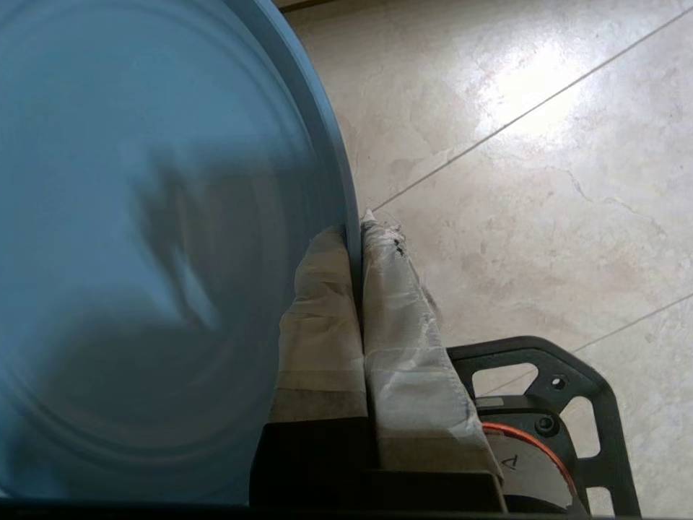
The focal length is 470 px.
### What's the z-distance of the light blue plate at (89, 237) from the camera? Report lengths in m.
0.159

### Depth ordering question: point (118, 382) in front of point (600, 184) relative to the camera?
Yes

### So how far away from us is point (595, 320) in this picture? Report lengths in m.
0.683

### What's the camera's distance to point (190, 84)? Report lengths in m.
0.139

### depth from camera for point (145, 182)
Report lengths in m.
0.153

### At what distance from the camera does point (590, 27) appear? Report lengths in m.
0.599

### What's the depth to point (166, 221)? Report lengths in m.
0.155

### If you measured straight from the light blue plate at (89, 237) to point (118, 382) with a ruler, what would you get? Report lengths in m.
0.055

